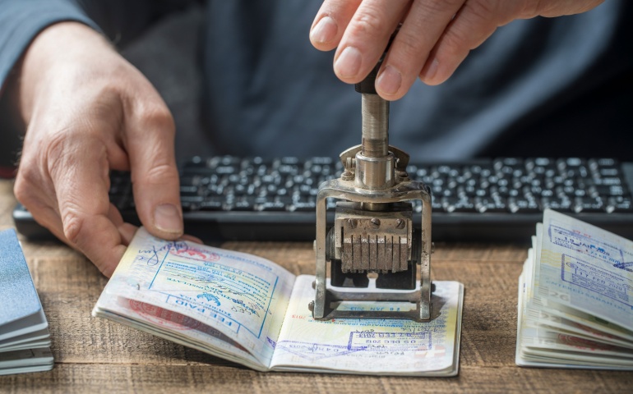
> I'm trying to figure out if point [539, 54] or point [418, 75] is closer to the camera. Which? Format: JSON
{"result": "point [418, 75]"}
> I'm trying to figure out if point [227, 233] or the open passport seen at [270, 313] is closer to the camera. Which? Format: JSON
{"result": "open passport seen at [270, 313]"}
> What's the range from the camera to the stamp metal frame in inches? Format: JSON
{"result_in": 23}
